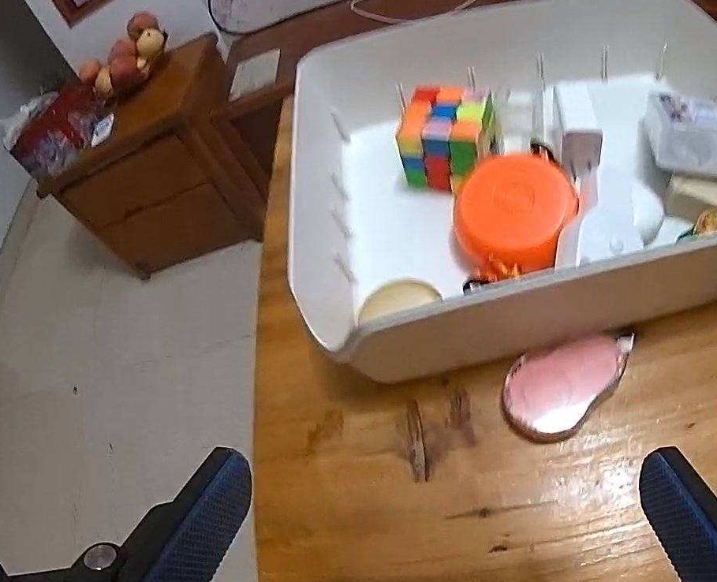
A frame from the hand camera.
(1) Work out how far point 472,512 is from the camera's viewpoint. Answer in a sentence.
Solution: The range from the camera to point 472,512 is 0.223m.
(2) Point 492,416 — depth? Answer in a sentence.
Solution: The range from the camera to point 492,416 is 0.247m.
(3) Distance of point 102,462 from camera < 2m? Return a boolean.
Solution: true
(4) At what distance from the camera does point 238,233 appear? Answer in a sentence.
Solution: The depth of point 238,233 is 1.292m.
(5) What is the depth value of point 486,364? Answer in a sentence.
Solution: In camera coordinates, point 486,364 has a depth of 0.263m.
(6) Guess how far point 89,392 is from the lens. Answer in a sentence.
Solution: The distance between the lens and point 89,392 is 1.272m.
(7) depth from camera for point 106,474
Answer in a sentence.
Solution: The range from the camera to point 106,474 is 1.110m.
